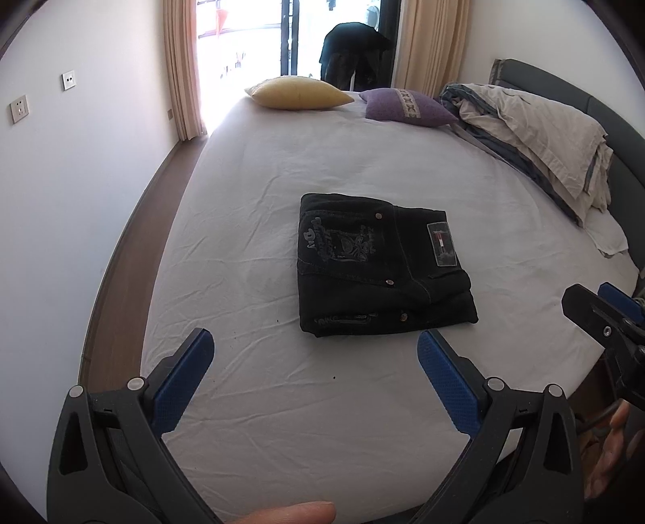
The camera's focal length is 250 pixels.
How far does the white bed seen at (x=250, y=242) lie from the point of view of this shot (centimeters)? 35.1 centimetres
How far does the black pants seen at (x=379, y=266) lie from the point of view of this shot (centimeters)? 29.7 centimetres
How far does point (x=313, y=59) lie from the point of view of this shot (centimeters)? 178.2 centimetres
